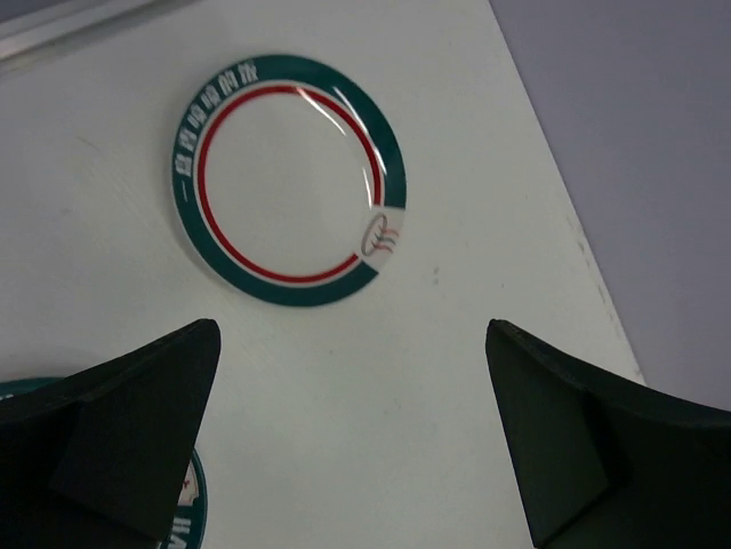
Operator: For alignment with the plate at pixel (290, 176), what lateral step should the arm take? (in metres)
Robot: 0.057 to the left
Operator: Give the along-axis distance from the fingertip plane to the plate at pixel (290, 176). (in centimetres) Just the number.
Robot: 21.3
